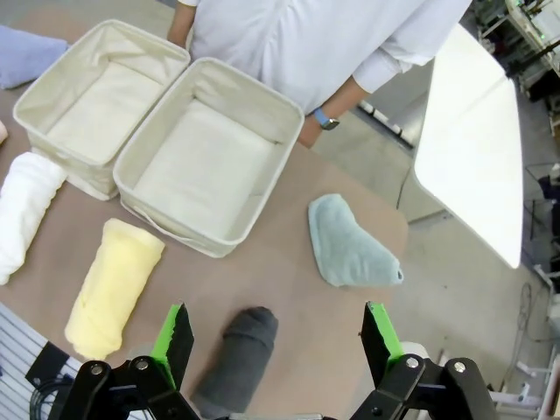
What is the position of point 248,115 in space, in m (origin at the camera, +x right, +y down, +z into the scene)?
(-0.063, -0.200, 0.604)

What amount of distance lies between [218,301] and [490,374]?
8.309 feet

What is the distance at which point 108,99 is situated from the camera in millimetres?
550

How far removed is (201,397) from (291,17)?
65.9 cm

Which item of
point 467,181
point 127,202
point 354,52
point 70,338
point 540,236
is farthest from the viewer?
point 540,236

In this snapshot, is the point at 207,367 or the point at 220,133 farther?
the point at 220,133

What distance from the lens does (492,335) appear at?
202.2 centimetres

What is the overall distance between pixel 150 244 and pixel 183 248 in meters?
0.082

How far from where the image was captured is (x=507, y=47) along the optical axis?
2.943m

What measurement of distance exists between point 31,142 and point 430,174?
0.961 metres

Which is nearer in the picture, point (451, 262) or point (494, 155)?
point (494, 155)

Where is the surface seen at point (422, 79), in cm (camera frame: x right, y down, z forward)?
(103.0, -100.2, 200.2)

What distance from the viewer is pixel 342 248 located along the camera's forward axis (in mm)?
556

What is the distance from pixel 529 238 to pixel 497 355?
1.220 m

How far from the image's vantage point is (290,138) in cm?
53.0

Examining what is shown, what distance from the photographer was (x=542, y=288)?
247.7 centimetres

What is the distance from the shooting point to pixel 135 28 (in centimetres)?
48.9

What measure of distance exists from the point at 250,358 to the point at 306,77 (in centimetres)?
53.2

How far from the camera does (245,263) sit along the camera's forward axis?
57.8 centimetres

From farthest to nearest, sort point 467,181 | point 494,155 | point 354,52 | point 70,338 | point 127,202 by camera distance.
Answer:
point 494,155 → point 467,181 → point 354,52 → point 127,202 → point 70,338

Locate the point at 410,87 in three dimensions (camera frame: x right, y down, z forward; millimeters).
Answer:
(956, -947, 2065)

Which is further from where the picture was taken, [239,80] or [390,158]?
[390,158]

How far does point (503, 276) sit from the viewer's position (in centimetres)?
222.4
